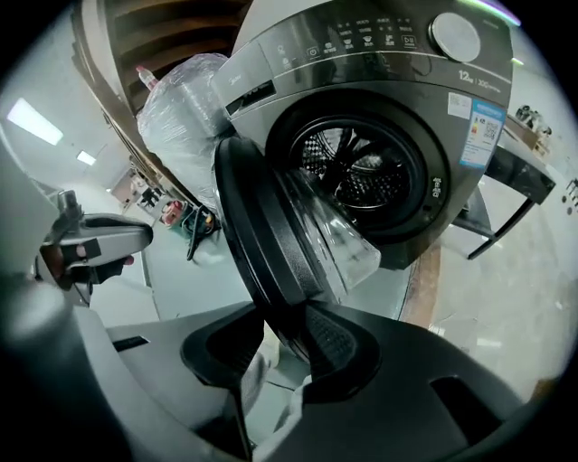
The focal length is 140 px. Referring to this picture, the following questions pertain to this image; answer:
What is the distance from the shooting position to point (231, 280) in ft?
3.017

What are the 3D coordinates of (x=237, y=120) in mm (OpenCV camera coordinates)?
(-143, -310, 306)

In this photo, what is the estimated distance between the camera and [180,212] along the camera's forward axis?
39.89 inches

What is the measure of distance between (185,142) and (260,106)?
1.742 feet

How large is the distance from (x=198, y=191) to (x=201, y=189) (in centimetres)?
6.9

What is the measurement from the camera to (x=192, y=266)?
113.0cm

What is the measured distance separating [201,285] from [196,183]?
32.37 inches

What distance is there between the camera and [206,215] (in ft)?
3.989

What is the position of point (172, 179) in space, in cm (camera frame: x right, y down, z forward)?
(-115.6, -51.5, 105.3)

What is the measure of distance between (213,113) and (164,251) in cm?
191.5

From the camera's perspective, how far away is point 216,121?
489mm

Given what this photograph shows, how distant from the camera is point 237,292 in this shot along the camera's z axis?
0.862 meters

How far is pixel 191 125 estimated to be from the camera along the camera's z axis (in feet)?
1.454

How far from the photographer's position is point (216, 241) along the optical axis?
45.63 inches

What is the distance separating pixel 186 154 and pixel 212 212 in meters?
0.658

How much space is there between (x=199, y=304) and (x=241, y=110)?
4.135 feet

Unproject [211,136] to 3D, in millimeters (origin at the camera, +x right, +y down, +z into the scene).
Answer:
(-364, -448, 510)

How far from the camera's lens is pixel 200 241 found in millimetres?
1250
